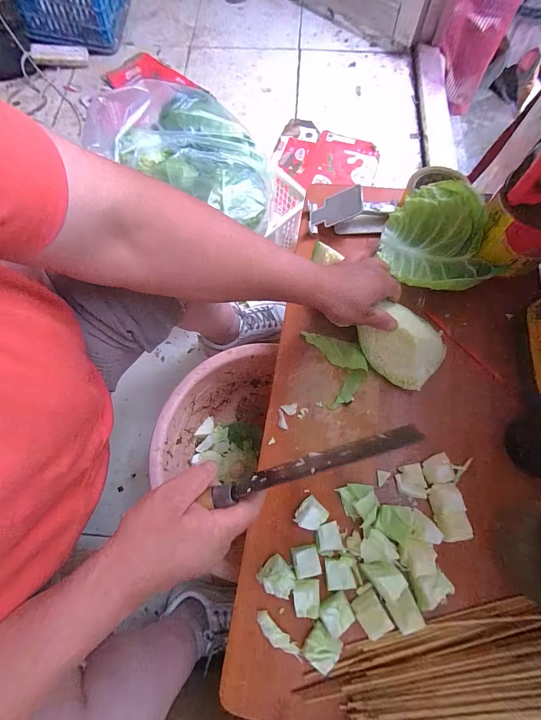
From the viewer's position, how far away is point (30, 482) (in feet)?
0.696

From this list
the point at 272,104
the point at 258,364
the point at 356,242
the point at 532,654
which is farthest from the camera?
the point at 272,104

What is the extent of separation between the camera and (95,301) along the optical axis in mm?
324

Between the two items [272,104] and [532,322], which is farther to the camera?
[272,104]

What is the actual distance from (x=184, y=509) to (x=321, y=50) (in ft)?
4.807

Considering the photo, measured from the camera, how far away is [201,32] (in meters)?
1.111

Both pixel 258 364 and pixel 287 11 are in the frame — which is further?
pixel 287 11

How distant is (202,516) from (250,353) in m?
0.365

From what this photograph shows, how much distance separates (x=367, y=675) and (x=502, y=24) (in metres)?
1.741

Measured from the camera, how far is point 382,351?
1.404 ft

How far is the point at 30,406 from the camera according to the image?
20.5cm

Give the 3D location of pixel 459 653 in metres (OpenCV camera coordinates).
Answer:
(0.203, 0.315, 0.329)

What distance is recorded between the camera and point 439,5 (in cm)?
102.9

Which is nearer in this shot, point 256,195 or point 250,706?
point 250,706

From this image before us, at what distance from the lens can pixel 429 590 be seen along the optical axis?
339 mm

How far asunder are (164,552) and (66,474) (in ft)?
0.344

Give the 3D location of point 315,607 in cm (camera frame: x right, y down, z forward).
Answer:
(5.1, 28.4, 35.2)

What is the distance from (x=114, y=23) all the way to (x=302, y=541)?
163.2 cm

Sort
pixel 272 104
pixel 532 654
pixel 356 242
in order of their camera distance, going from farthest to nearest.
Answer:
pixel 272 104 > pixel 356 242 > pixel 532 654

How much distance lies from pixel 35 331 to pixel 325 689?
1.512 ft

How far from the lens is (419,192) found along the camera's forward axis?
48.3cm

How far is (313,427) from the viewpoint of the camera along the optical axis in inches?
17.31

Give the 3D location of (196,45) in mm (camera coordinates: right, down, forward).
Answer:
(-262, -1110, 1086)
